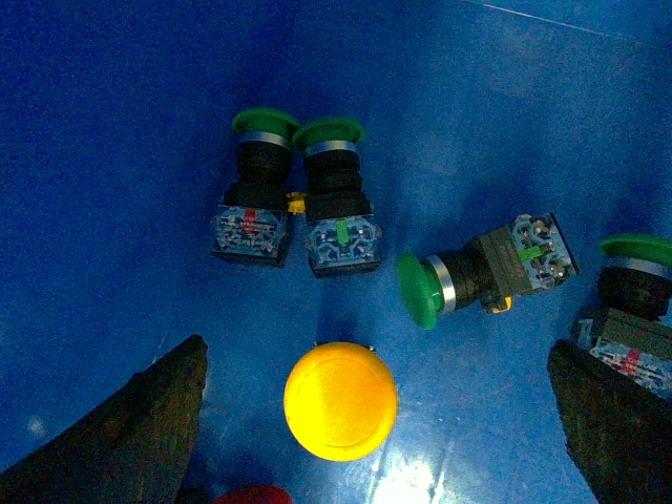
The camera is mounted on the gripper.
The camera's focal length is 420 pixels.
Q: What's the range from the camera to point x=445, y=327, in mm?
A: That's 215 mm.
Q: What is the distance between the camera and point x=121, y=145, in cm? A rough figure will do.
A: Looks like 24 cm.
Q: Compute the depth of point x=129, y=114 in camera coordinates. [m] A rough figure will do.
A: It's about 0.25 m away.
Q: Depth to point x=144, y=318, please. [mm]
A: The depth is 217 mm.
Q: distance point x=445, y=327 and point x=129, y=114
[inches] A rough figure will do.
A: roughly 9 in
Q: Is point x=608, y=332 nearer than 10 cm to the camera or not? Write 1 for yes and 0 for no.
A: 0
